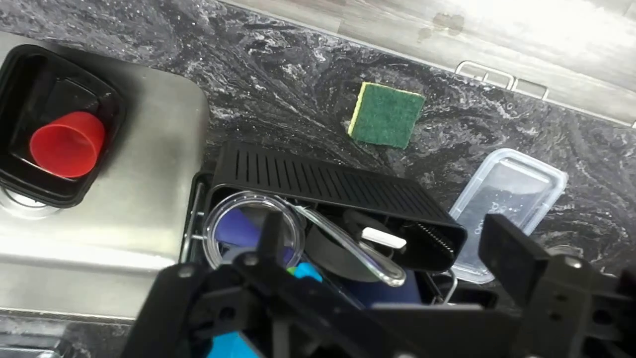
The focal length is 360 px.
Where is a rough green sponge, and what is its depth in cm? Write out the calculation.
Position in the image: (388, 117)
Edge pixels: (354, 109), (415, 124)
Span in the image = sqrt((415 - 354)**2 + (124 - 109)**2) = 63 px
Physical span ~ 8.1 cm
Depth = focal length * physical span / span in the image = 360 * 8.1 / 63 = 46.3 cm
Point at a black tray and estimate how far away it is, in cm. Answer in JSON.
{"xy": [49, 94], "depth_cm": 52.8}
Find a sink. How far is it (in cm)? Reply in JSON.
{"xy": [159, 129], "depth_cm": 57.6}
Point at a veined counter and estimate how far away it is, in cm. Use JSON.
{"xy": [282, 105], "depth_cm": 44.4}
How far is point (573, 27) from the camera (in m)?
0.497
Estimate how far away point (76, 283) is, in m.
0.599
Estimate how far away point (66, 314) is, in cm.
54.3
